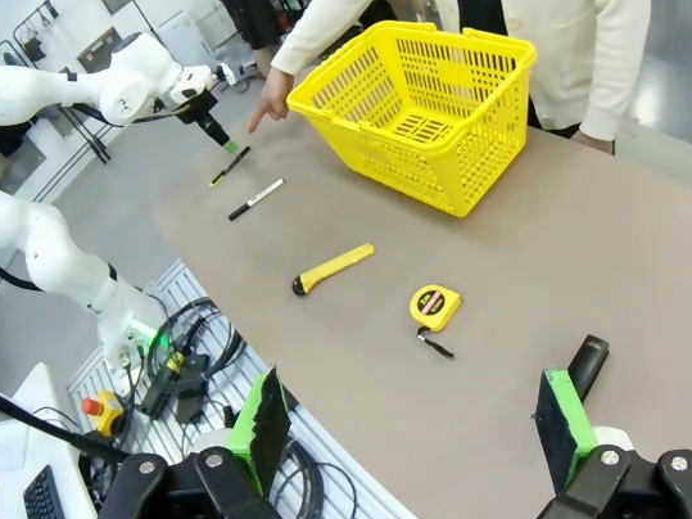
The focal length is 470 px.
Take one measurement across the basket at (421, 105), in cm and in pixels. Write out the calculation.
True size ≈ 27.6 cm
Opposite edges: (378, 181), (447, 33)
Size in pixels = √((447 - 378)² + (181 - 33)²) = 163 px
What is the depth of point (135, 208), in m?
2.851
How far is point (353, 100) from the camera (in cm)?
83.8
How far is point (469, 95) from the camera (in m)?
0.793
